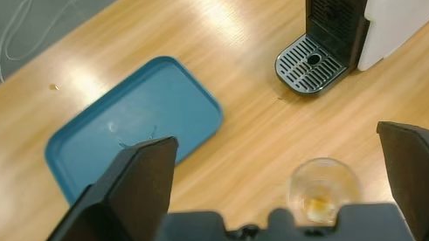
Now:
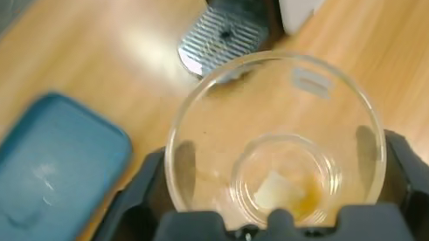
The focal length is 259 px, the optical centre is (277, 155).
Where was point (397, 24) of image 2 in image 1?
out of view
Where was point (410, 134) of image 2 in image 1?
hidden
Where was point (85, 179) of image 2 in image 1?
[183, 132]
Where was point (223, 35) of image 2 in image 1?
[311, 59]
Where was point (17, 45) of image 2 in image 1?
[141, 5]
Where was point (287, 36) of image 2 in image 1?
[356, 72]
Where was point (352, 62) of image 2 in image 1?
[398, 108]
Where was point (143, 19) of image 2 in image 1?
[249, 21]
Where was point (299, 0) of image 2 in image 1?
[375, 52]
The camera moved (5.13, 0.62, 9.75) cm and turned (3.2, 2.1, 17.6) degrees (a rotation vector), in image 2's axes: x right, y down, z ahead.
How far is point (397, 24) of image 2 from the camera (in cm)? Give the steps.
In image 1: out of view, so can't triangulate
Depth ≈ 27.3 cm
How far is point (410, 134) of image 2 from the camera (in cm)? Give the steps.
In image 1: hidden, so can't triangulate
Depth ≈ 23.1 cm
